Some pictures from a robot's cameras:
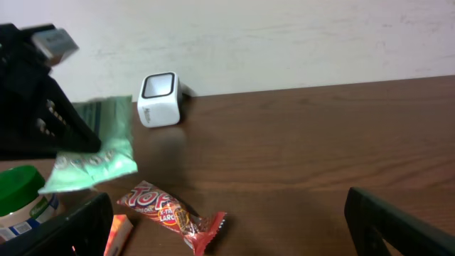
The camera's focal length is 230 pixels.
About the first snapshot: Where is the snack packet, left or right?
Left
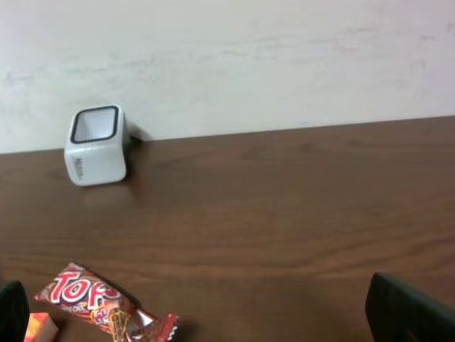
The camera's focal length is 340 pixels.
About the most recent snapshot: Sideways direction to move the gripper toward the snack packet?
Left
